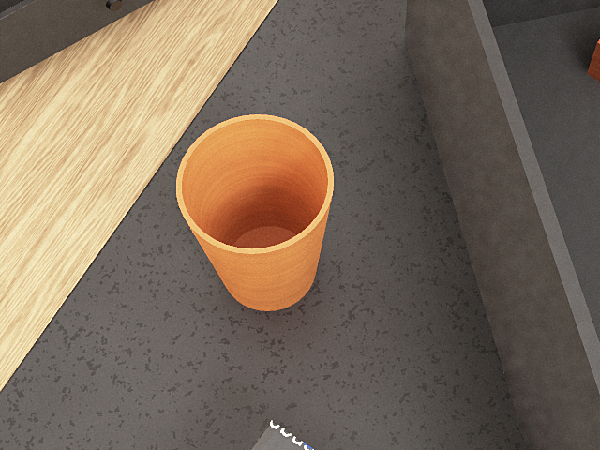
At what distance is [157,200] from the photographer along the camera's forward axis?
2.295ft

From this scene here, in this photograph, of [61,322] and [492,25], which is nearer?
[61,322]

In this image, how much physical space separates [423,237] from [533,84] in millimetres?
133

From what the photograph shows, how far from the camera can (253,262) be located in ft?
1.87

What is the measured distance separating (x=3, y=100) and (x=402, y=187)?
1296 mm

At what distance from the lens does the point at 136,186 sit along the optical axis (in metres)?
1.77

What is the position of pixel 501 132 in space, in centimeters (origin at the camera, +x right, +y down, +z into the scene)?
(9.8, -4.5, 53.5)

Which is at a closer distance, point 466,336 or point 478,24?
point 478,24

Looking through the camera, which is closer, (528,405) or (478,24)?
(478,24)

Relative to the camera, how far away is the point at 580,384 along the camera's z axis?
1.586 feet

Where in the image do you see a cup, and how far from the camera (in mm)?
[258, 206], 664 mm

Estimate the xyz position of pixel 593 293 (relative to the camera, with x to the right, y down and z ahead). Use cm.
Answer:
(17.5, 4.1, 65.6)

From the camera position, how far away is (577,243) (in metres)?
0.67

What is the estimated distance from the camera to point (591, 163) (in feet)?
2.28

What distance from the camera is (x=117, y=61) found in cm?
187.4

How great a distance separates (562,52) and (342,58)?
5.75 inches

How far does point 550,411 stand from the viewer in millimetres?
547

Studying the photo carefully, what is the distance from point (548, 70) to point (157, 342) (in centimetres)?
31.1
